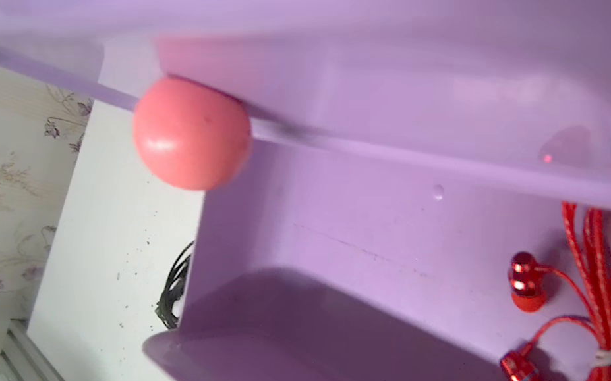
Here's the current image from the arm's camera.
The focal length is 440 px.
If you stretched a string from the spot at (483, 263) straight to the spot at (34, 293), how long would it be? 74.8 cm.
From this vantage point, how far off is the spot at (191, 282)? 22.4 cm.
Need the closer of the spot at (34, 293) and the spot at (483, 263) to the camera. The spot at (483, 263).
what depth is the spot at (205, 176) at 9.9 cm.
